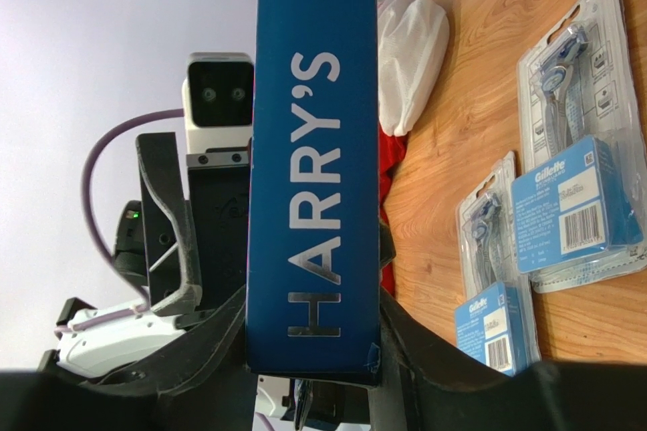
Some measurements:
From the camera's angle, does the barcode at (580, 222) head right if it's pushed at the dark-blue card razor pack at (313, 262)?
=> no
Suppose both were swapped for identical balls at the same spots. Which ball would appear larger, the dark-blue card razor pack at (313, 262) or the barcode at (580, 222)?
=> the dark-blue card razor pack
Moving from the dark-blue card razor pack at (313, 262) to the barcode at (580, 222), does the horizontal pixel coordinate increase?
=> yes
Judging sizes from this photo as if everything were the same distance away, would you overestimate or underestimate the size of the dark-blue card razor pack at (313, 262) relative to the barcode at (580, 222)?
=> overestimate
